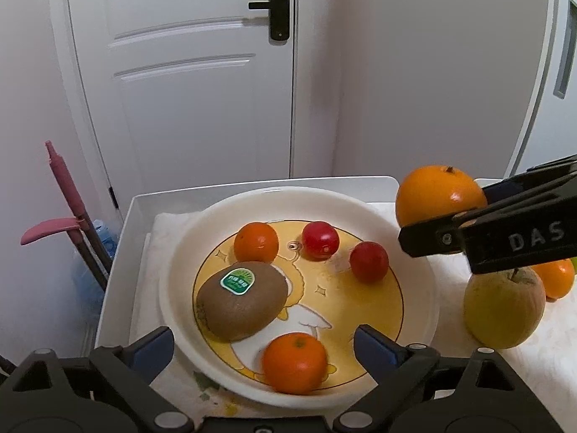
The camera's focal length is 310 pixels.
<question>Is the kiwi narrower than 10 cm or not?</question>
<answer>Yes</answer>
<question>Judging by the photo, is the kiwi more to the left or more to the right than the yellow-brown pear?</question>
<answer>Left</answer>
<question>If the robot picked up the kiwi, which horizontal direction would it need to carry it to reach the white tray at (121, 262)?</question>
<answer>Left</answer>
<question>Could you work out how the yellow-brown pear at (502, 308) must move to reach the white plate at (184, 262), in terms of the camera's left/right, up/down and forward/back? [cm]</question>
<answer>22.6 cm left, 3.2 cm up and 6.6 cm forward</answer>
